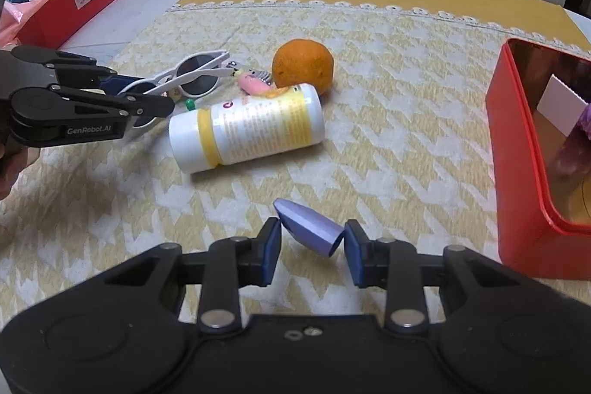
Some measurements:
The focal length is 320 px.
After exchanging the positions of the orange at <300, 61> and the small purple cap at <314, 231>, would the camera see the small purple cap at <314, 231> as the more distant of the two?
yes

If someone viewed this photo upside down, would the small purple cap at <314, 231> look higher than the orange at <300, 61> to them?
yes

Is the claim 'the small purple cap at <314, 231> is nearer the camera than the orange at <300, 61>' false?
no

